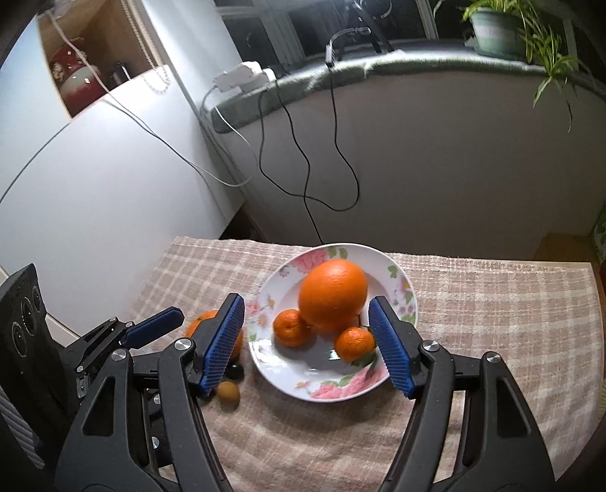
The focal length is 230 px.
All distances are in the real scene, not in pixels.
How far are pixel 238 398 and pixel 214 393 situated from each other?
4.3 centimetres

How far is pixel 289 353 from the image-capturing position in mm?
229

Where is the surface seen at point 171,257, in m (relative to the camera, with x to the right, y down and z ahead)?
(-0.297, 0.041, 0.459)

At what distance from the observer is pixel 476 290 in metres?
0.21

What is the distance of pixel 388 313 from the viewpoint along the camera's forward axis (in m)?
0.09

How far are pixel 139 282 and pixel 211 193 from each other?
32.6 centimetres

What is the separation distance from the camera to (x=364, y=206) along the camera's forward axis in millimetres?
602

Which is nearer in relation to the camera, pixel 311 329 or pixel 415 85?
pixel 311 329

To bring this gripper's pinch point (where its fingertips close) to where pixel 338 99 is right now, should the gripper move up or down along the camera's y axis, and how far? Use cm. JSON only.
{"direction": "up", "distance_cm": 31.3}

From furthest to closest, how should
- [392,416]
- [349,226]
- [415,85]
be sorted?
[349,226] > [415,85] > [392,416]

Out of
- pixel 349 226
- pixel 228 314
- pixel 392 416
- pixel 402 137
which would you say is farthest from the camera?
pixel 349 226

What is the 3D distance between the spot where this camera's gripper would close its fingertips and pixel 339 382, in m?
0.11

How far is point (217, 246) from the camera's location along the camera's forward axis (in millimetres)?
419

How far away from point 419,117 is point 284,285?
0.40 m

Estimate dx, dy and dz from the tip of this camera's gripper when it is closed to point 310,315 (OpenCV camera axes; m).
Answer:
(0.004, 0.035, 0.081)

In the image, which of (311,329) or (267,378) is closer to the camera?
(267,378)

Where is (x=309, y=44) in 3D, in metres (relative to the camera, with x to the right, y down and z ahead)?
(0.024, -1.027, 0.914)

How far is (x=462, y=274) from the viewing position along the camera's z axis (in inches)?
8.91

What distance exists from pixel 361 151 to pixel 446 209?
0.26 metres

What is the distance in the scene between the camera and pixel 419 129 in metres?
0.39

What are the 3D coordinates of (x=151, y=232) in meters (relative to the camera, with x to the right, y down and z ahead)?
(-0.366, -0.016, 0.474)

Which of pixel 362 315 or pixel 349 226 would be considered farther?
pixel 349 226

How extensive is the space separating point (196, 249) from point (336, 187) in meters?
0.36

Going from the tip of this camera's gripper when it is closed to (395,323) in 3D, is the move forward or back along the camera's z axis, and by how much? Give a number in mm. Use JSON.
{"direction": "back", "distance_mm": 46}

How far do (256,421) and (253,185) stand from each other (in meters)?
0.62

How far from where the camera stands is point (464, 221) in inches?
19.86

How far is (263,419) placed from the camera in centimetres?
19.2
